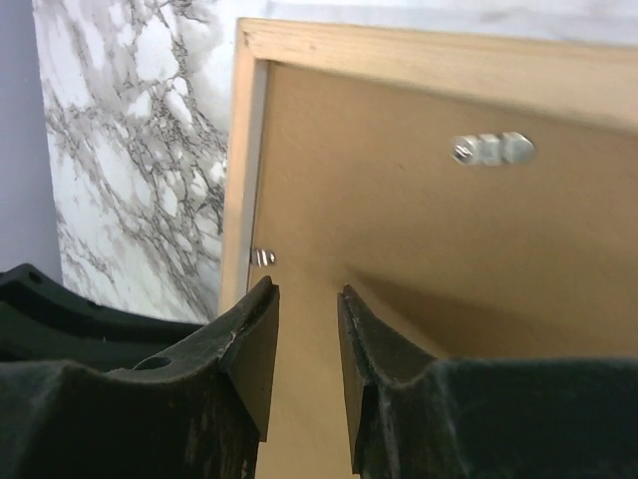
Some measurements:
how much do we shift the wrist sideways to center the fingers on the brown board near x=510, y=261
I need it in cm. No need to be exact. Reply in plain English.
Looks like 6 centimetres right.
